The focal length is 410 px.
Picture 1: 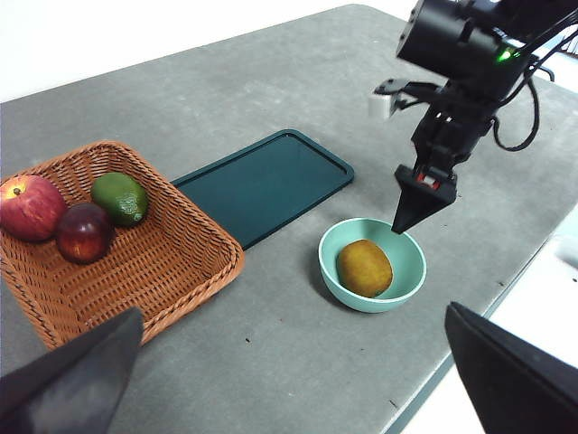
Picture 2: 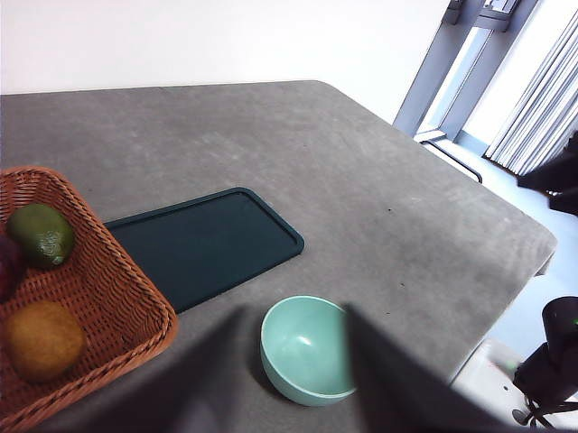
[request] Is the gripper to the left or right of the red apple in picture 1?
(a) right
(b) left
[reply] (a)
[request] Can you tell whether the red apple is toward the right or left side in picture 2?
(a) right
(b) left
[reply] (b)
